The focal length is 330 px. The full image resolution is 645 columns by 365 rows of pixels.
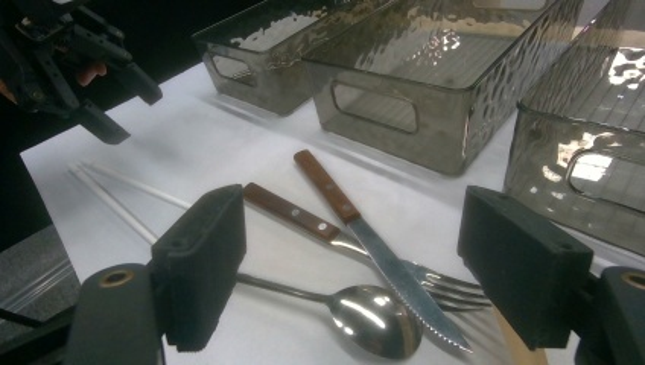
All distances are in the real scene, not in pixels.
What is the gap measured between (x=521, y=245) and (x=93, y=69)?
37.3 centimetres

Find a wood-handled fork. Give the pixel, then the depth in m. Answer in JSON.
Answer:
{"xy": [285, 207], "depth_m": 0.256}

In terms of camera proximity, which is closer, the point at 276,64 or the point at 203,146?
the point at 276,64

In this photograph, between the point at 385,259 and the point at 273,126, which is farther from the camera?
the point at 273,126

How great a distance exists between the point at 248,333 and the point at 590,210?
211 mm

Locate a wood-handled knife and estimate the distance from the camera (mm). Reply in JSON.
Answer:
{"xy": [327, 186], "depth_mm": 262}

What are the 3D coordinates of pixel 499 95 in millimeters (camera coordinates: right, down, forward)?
(134, -66, 249)

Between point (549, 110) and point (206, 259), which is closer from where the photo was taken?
point (206, 259)

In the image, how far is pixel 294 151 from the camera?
1.061ft

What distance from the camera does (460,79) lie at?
352 mm

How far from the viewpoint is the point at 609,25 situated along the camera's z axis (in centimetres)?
27.3

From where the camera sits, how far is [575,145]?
0.170 metres

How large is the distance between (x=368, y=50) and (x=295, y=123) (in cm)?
11.0

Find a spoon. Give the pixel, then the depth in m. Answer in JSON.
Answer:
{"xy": [373, 323], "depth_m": 0.183}

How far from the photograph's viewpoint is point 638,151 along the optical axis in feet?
0.499

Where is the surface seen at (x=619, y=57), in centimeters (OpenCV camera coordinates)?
(29.2, -12.3, 32.3)

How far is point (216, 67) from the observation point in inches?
16.29

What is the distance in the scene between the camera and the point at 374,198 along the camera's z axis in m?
0.257

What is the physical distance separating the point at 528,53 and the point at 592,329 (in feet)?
0.868

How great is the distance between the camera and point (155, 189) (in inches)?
12.73
